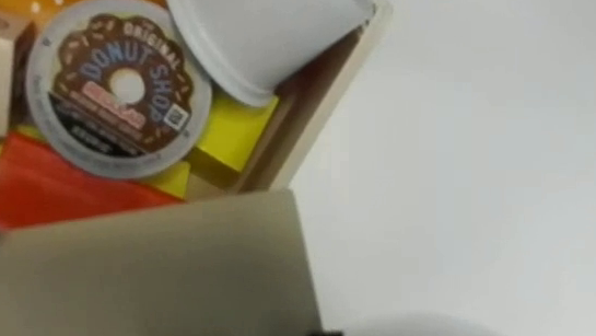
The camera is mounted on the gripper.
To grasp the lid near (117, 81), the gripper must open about 0.044 meters.
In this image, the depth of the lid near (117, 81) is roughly 0.216 meters.
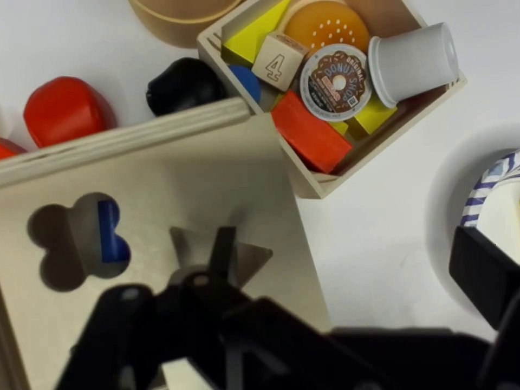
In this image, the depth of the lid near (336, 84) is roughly 0.262 meters.
